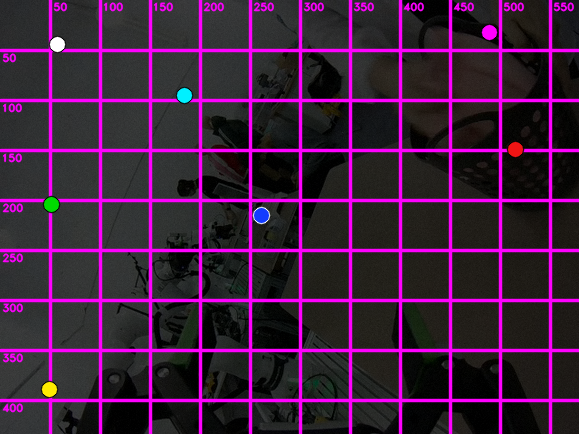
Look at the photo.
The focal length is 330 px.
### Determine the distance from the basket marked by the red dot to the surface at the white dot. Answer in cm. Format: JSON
{"answer_cm": 467}

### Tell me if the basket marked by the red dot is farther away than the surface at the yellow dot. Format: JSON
{"answer": false}

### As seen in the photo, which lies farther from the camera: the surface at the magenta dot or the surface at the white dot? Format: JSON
{"answer": "surface at the white dot"}

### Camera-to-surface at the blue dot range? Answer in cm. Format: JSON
{"answer_cm": 271}

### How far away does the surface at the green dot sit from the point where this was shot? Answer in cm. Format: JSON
{"answer_cm": 313}

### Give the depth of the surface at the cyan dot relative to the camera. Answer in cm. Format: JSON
{"answer_cm": 363}

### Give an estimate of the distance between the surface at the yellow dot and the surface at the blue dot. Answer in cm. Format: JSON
{"answer_cm": 284}

